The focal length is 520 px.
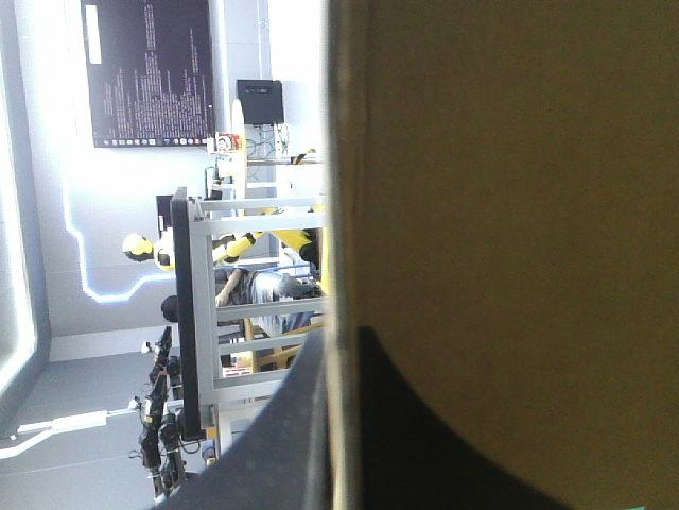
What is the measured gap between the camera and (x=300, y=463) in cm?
6.8

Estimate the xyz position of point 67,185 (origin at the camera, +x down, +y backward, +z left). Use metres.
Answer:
(-0.452, -5.509, 2.790)

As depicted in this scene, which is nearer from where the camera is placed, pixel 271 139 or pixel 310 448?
pixel 310 448

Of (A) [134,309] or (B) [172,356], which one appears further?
(A) [134,309]

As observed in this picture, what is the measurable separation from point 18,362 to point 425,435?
5956 mm

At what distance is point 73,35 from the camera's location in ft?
17.603

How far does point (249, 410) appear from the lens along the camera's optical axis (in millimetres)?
2087

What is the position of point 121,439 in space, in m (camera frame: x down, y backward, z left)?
(1.644, -4.136, 1.670)

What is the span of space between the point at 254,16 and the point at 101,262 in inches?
124.32

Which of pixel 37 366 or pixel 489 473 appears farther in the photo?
pixel 37 366

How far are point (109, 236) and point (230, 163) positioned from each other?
2.869 m

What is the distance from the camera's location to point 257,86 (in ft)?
18.894

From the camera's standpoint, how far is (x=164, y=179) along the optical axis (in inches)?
226.58

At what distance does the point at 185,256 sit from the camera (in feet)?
5.377

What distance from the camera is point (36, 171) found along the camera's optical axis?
5423 millimetres

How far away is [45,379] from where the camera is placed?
527.6cm

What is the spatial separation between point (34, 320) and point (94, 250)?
0.888 m
